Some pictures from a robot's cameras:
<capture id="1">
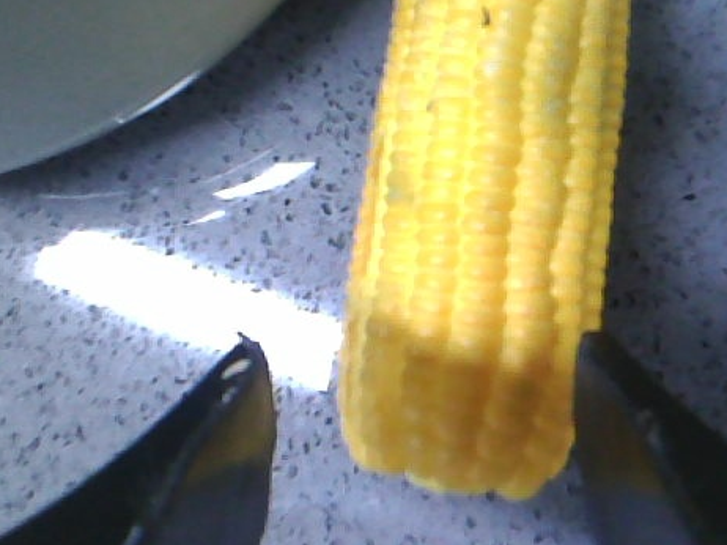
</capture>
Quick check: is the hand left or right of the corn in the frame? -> Left
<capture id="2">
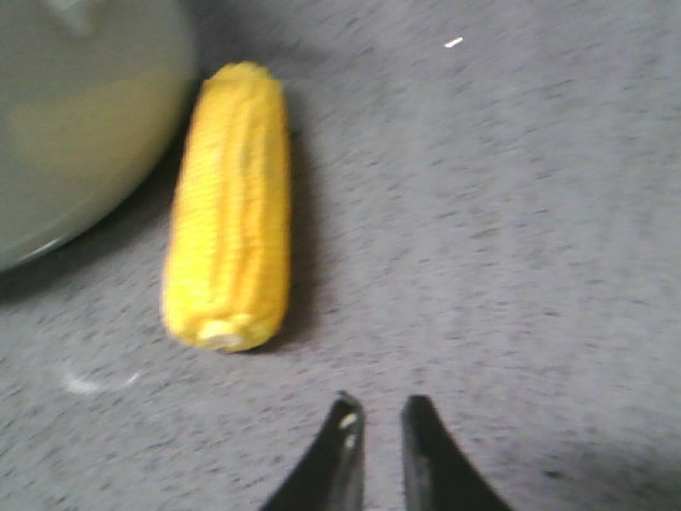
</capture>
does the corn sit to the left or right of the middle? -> Left
